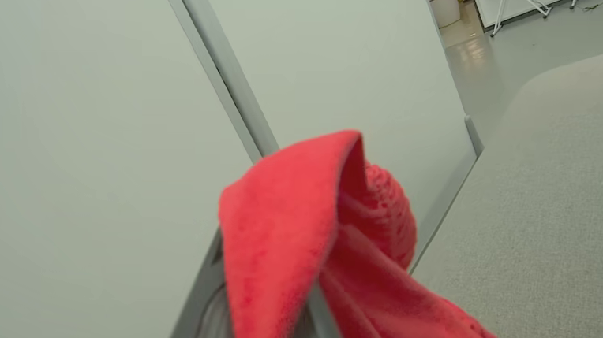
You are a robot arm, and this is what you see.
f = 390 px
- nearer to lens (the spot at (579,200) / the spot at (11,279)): The spot at (11,279)
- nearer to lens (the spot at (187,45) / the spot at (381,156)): The spot at (187,45)
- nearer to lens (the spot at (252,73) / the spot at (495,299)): The spot at (495,299)
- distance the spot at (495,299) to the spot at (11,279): 58.2 centimeters
